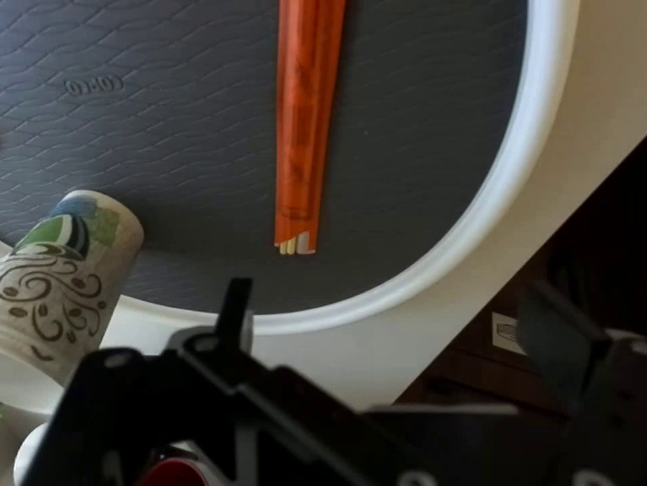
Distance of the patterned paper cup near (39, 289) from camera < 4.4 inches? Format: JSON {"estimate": false}
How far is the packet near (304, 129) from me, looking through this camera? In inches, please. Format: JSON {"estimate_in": 9.7}
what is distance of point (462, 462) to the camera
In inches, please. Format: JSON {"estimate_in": 3.3}
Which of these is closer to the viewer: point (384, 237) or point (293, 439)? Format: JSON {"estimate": "point (293, 439)"}
